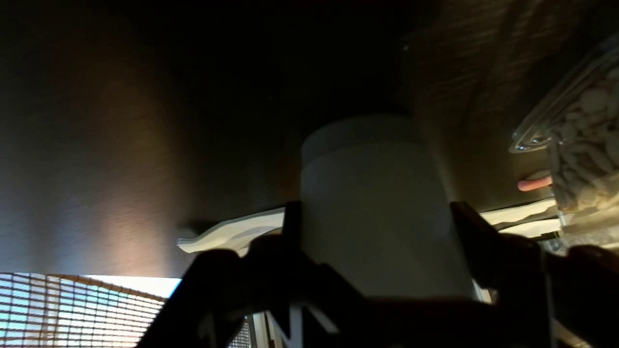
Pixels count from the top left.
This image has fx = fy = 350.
Has the cup at (377, 193) got more than 0.06 meters of space between it and the camera?
Options: No | Yes
Yes
Is the lunchbox at (527, 137) located more distant from the camera compared to the spot at pixel (215, 152)?
Options: No | Yes
Yes
depth of the spot at pixel (316, 310)
Options: 0.086 meters | 0.047 meters | 0.156 meters
0.086 meters
need distance the lunchbox at (527, 137) to the cup at (377, 193)
Options: 0.121 meters | 0.063 meters
0.121 meters
Depth of the spot at pixel (327, 244) from the viewer?
Options: 0.131 meters | 0.045 meters | 0.222 meters | 0.077 meters
0.131 meters
Which is more close to camera, the spot at pixel (387, 117) or the spot at pixel (212, 82)?
Options: the spot at pixel (212, 82) | the spot at pixel (387, 117)
the spot at pixel (212, 82)
